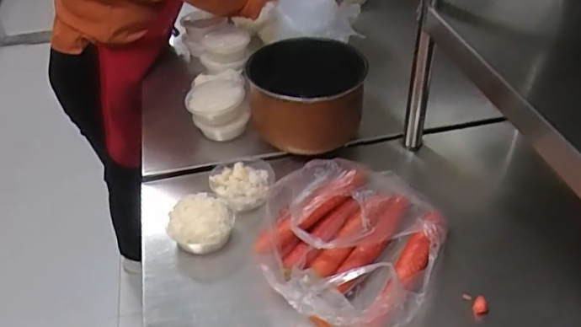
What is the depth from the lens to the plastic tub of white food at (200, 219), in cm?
88.8
